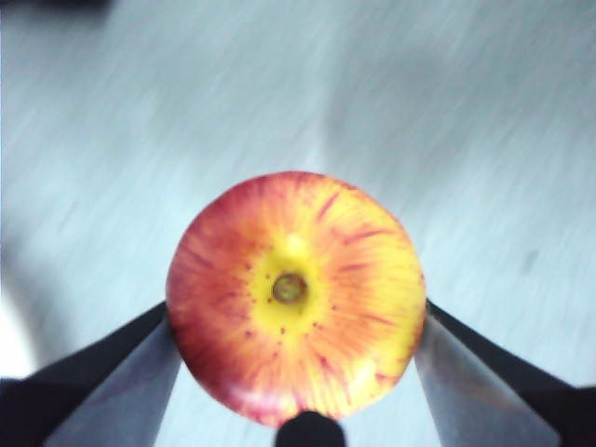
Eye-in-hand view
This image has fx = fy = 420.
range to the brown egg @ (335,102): Can't see any brown egg.
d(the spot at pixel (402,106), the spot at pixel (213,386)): 15.5 centimetres.
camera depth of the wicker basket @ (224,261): No wicker basket in view.
